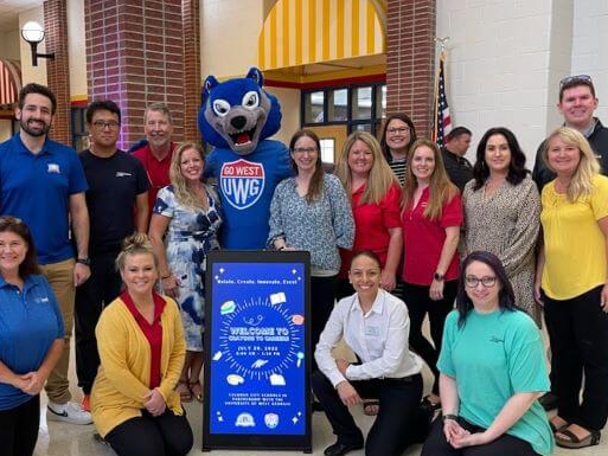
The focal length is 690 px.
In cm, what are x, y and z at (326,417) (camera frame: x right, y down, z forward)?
(11, 98, 356)

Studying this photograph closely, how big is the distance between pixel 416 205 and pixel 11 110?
14.0 meters

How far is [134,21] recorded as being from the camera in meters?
5.32

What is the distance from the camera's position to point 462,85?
308 inches

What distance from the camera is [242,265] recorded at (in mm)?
3232

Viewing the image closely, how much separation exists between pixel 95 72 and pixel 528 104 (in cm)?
442

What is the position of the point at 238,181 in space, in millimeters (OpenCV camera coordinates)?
(-343, -242, 3580)

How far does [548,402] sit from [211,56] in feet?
27.7

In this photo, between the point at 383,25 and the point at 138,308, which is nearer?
the point at 138,308

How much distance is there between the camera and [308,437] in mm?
3138

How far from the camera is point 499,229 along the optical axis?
3.43 metres

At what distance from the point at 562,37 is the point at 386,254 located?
467 cm

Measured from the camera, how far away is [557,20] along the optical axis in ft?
23.7

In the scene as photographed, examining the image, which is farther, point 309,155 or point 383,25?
point 383,25

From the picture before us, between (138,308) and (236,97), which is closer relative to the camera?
(138,308)

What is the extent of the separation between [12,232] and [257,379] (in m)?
1.28

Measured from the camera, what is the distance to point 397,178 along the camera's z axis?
3.98 m

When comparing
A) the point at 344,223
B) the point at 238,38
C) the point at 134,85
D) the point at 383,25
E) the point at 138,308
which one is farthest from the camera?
the point at 238,38

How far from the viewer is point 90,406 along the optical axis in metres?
3.31

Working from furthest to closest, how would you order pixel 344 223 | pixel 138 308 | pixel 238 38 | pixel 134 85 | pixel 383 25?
pixel 238 38 → pixel 383 25 → pixel 134 85 → pixel 344 223 → pixel 138 308

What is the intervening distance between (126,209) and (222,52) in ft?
25.2

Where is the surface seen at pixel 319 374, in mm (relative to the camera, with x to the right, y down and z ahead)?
(68, 676, 3164)

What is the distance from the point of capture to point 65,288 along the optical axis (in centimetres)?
337
